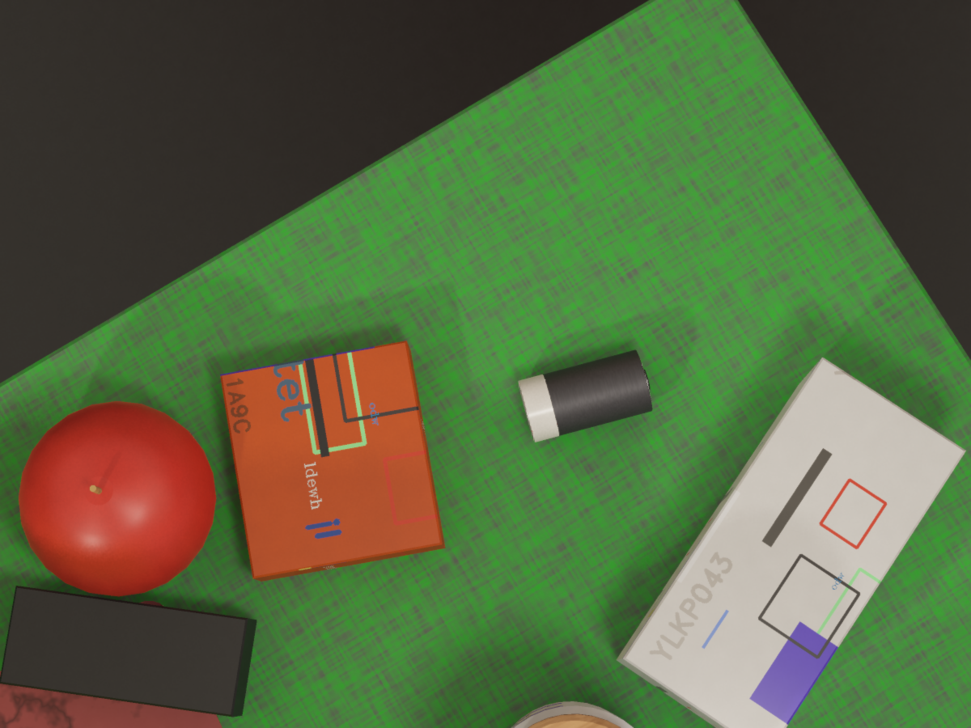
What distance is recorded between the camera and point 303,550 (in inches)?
32.65

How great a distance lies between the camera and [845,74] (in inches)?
68.52

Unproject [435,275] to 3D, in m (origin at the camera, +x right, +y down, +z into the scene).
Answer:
(-0.021, -0.037, 0.872)

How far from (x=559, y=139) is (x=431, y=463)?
147 mm

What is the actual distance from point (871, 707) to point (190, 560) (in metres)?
0.279

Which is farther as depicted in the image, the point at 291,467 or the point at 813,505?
the point at 291,467

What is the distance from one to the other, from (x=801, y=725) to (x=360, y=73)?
1.020 metres

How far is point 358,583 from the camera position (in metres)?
0.854

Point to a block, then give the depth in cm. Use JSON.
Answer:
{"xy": [128, 651], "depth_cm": 82.4}

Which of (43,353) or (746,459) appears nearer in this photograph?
(746,459)

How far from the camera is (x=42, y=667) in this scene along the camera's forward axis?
824 mm

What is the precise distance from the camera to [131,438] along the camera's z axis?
80.0cm

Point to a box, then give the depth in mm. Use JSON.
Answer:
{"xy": [791, 553], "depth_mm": 772}

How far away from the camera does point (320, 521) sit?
83.1 cm

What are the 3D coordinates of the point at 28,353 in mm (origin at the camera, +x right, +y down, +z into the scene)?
(-378, -8, 1726)

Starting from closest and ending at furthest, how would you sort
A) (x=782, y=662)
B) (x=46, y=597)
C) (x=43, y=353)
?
(x=782, y=662) → (x=46, y=597) → (x=43, y=353)

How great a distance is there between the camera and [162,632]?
825 mm

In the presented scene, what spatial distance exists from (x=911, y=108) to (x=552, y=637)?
99.9 cm

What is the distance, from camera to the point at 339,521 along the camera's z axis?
83.1cm
